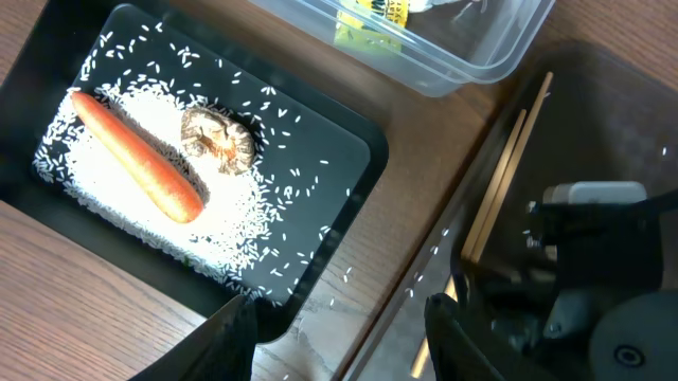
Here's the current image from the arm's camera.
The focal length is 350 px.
Operator: Distance of the black tray located at (65, 36) from the lens? (Unit: cm) Number only.
Robot: 26.7
Operator: Left or right of the claw is the black tray located at (65, 36)?
Robot: left
Operator: how much further does the gripper need to advance to be level with the orange carrot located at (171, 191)
(Unit: cm) Number only.
Robot: 16.3
Operator: Find how much the black tray located at (65, 36) is above or below the end effector axis, per the wrist camera. (Unit: cm)
Robot: up by 6.3
Operator: Tell me whether the orange carrot is left or right of the end effector.
Robot: left
